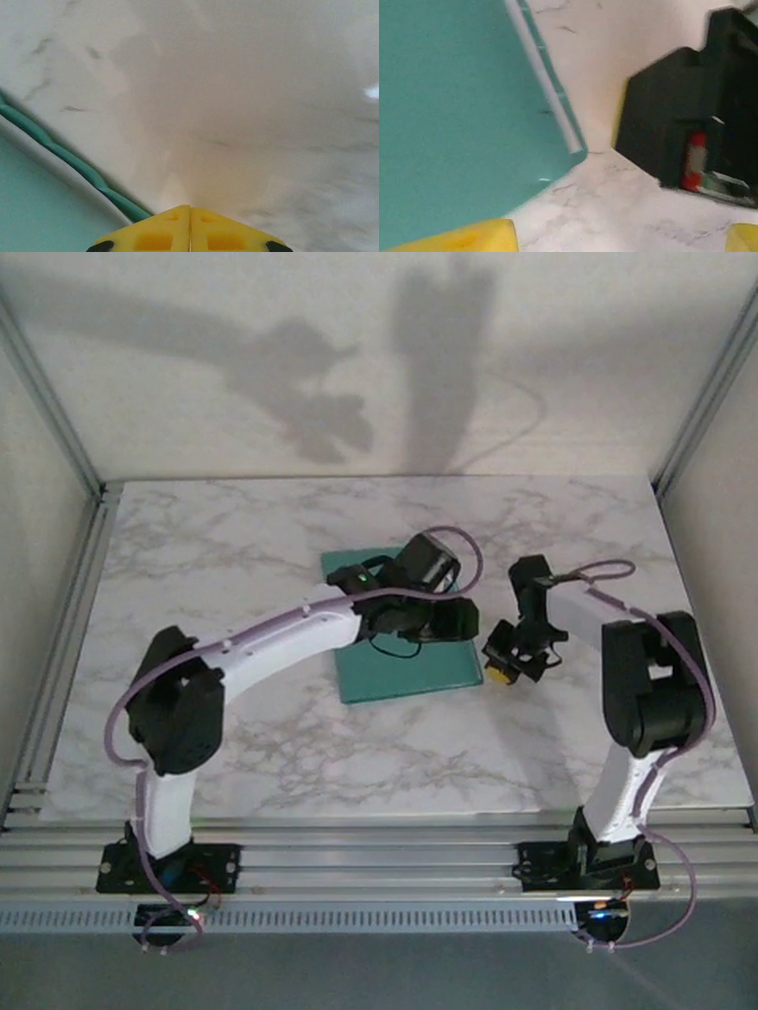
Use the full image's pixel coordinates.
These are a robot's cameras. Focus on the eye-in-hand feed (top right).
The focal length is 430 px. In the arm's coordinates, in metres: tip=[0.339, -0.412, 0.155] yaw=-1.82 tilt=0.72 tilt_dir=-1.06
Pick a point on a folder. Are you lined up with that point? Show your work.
Folder: at (379, 68)
Spot straight below the gripper: (477, 160)
Error right in the image ≈ -0.041 m
Error up in the image ≈ 0.043 m
Image right, in the arm's axes = (cos(yaw), sin(yaw)) = (cos(-1.82), sin(-1.82)) = (-0.247, -0.969)
Image up, in the arm's axes = (-sin(yaw), cos(yaw)) = (0.969, -0.247)
Move = error right * image right + error up * image up = -0.041 * (-0.247, -0.969) + 0.043 * (0.969, -0.247) = (0.052, 0.029) m
Target = tip + move = (0.339, -0.412) + (0.052, 0.029) = (0.391, -0.383) m
Distance to move = sqrt(0.052^2 + 0.029^2) = 0.060 m
Lined up (within 0.02 m)? 0.060 >= 0.02, so no
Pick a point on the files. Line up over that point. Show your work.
Files: at (505, 13)
Spot straight below the gripper: (477, 160)
Error right in the image ≈ 0.014 m
Error up in the image ≈ 0.072 m
Image right, in the arm's axes = (cos(yaw), sin(yaw)) = (cos(-1.82), sin(-1.82)) = (-0.247, -0.969)
Image up, in the arm's axes = (-sin(yaw), cos(yaw)) = (0.969, -0.247)
Move = error right * image right + error up * image up = 0.014 * (-0.247, -0.969) + 0.072 * (0.969, -0.247) = (0.066, -0.031) m
Target = tip + move = (0.339, -0.412) + (0.066, -0.031) = (0.405, -0.443) m
Distance to move = sqrt(0.066^2 + (-0.031)^2) = 0.073 m
Already lined up (within 0.02 m)? 0.073 >= 0.02, so no
